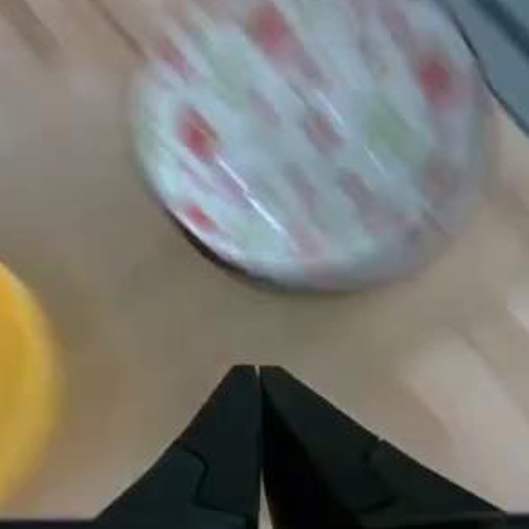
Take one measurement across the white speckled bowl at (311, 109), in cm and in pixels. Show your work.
Real size ~ 11.9 cm
Opposite edges: (137, 130), (482, 130)
Apparent size = 482 - 137 = 345 px
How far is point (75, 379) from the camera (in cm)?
27.1
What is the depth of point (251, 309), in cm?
27.3
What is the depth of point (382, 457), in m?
0.073
